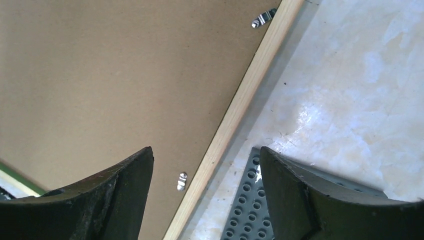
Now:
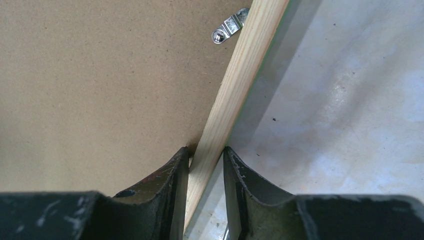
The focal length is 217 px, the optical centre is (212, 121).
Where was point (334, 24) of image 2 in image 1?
[325, 22]
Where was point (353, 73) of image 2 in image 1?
[335, 52]
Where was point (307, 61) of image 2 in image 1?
[308, 44]
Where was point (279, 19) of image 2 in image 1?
[295, 15]
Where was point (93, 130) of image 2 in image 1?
[144, 93]
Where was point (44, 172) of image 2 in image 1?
[83, 135]
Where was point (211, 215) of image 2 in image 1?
[231, 165]
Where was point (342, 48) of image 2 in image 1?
[329, 37]
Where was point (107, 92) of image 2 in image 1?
[163, 61]
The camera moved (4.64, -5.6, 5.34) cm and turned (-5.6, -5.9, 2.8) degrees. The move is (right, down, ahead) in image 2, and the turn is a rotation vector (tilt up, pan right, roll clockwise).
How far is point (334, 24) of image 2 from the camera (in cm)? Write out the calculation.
Same point in image 1: (325, 22)
Lens distortion: small
Corrected for the turn = (325, 22) rotated by (5.6, 5.9, -2.8) degrees = (356, -19)
Shift in y = -19 - 24 = -43 px
Pixels from centre = -19 - 121 = -140 px
Depth = (focal length * move down - pixels from centre * move ahead) / shift = (217 * (-5.6) - (-140) * 5.34) / (-43) = (-1215.2 - (-747.6)) / (-43) = -467.6 / (-43) = 10.9 cm
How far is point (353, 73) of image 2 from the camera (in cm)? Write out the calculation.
Same point in image 1: (335, 52)
Lens distortion: small
Corrected for the turn = (335, 52) rotated by (5.6, 5.9, -2.8) degrees = (368, 15)
Shift in y = 15 - 73 = -58 px
Pixels from centre = 15 - 121 = -106 px
Depth = (focal length * move down - pixels from centre * move ahead) / shift = (217 * (-5.6) - (-106) * 5.34) / (-58) = (-1215.2 - (-566.04)) / (-58) = -649.16 / (-58) = 11.2 cm
